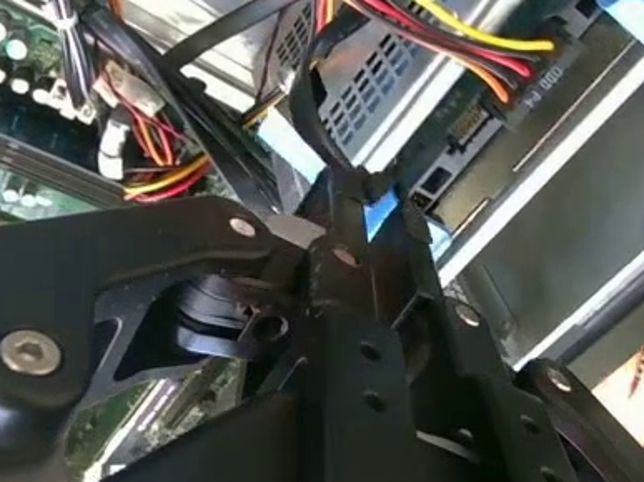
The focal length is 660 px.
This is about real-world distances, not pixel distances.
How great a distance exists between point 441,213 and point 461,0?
2.20 inches

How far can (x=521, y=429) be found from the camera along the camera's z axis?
89 millimetres

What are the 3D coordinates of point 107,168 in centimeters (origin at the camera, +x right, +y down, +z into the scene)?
(-7.9, -2.7, 24.4)

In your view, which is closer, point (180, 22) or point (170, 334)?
point (170, 334)

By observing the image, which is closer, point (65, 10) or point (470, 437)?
point (470, 437)

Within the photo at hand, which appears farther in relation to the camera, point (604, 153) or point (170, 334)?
point (604, 153)

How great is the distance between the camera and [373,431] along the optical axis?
7.5 cm

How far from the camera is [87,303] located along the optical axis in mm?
79

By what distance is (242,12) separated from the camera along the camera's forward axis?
25.0cm

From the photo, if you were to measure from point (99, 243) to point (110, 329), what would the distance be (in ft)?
0.040

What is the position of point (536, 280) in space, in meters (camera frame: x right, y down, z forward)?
(0.081, 0.015, 0.251)

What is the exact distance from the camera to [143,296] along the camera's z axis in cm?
9.2

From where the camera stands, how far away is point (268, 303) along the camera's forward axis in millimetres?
110

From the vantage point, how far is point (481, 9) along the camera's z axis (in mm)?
161

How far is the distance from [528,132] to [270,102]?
0.106m

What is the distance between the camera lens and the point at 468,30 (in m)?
0.155

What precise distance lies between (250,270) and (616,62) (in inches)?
4.51

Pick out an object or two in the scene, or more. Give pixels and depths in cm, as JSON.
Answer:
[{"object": "dark plug", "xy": [538, 80], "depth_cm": 15.3}]
